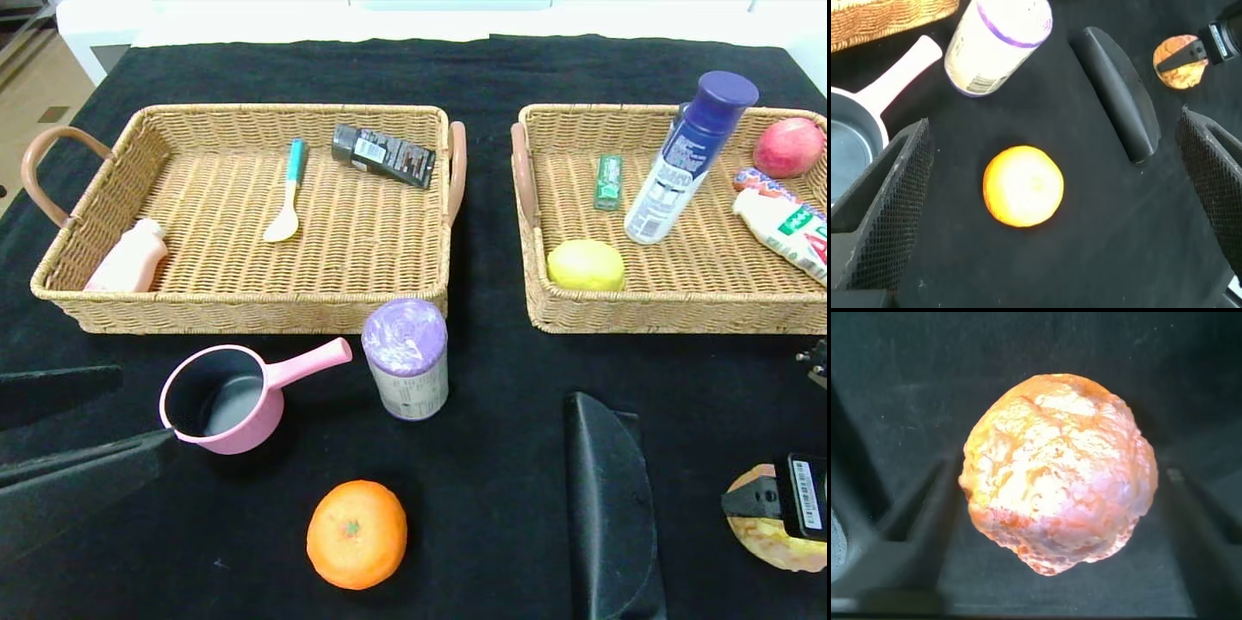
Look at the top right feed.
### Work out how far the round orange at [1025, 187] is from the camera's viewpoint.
28.5 cm, roughly.

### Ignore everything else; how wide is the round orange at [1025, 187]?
Something like 7.4 cm.

